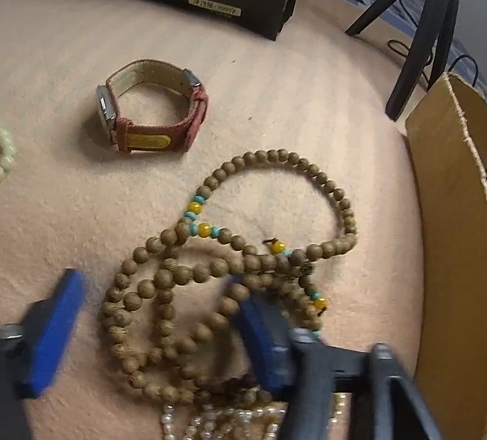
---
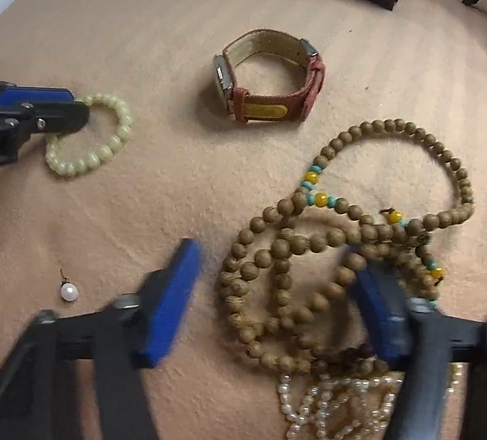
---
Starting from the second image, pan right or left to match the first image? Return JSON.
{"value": "right"}
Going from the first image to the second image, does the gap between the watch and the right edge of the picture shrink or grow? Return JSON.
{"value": "shrink"}
